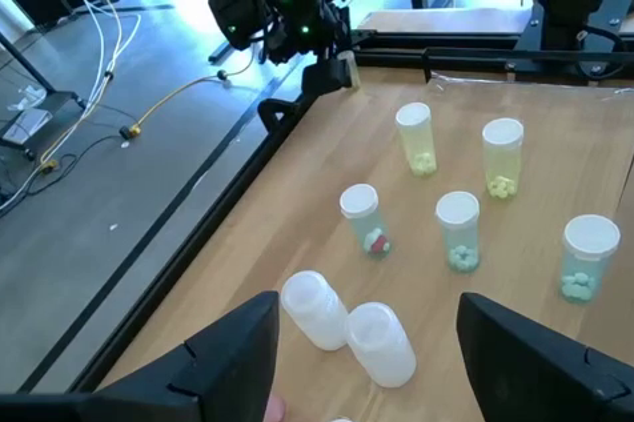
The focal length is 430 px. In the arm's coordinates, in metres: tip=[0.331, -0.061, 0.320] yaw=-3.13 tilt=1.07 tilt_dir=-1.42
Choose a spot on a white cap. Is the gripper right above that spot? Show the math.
White cap: at (593, 233)
Where the gripper would land: below the picture
Error right in the picture ≈ 0.109 m
Error up in the picture ≈ 0.099 m
Picture right, in the arm's axes = (cos(yaw), sin(yaw)) = (cos(-3.13), sin(-3.13)) = (-1.000, -0.012)
Picture up, in the arm's axes = (-sin(yaw), cos(yaw)) = (0.012, -1.000)
Move = error right × picture right + error up × picture up = 0.109 × (-1.000, -0.012) + 0.099 × (0.012, -1.000) = (-0.108, -0.100) m
New position = tip + move = (0.331, -0.061) + (-0.108, -0.100) = (0.223, -0.161) m
Distance to move = √((-0.108)² + (-0.100)²) = 0.147 m
Lined up (within 0.02 m)? 0.147 ≥ 0.02, so no
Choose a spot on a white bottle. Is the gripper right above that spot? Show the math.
White bottle: at (312, 304)
Where the gripper would land: below the picture
Error right in the picture ≈ -0.053 m
Error up in the picture ≈ 0.089 m
Picture right, in the arm's axes = (cos(yaw), sin(yaw)) = (cos(-3.13), sin(-3.13)) = (-1.000, -0.012)
Picture up, in the arm's axes = (-sin(yaw), cos(yaw)) = (0.012, -1.000)
Move = error right × picture right + error up × picture up = -0.053 × (-1.000, -0.012) + 0.089 × (0.012, -1.000) = (0.054, -0.088) m
New position = tip + move = (0.331, -0.061) + (0.054, -0.088) = (0.385, -0.149) m
Distance to move = √(0.054² + (-0.088)²) = 0.103 m
Lined up (within 0.02 m)? 0.103 ≥ 0.02, so no
